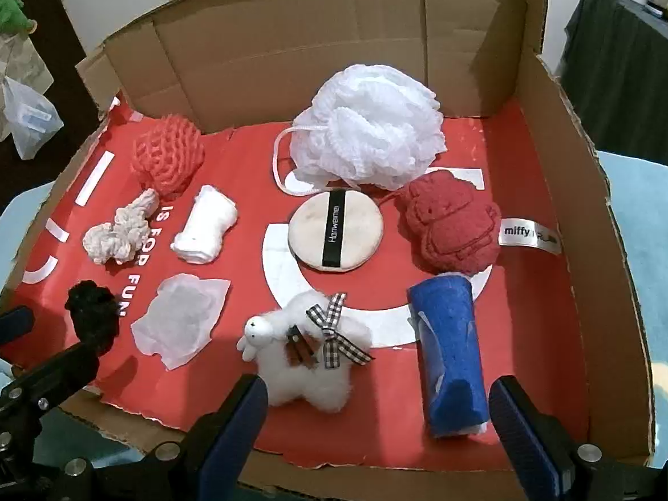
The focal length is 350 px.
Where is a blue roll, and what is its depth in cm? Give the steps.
Location: (440, 300)
Endpoints: (422, 358), (479, 350)
Span in the image = √((479 − 422)² + (358 − 350)²) = 58 px
Physical span ≈ 2.5 cm
Distance from the camera = focal length × physical span ÷ span in the image = 350 × 2.5 ÷ 58 = 15.1 cm
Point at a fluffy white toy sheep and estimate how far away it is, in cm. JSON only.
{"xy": [323, 387], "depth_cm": 14.9}
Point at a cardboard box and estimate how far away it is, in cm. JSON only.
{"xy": [237, 52], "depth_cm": 21.3}
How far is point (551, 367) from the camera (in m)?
0.143
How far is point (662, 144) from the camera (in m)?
0.455
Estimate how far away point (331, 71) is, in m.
0.230
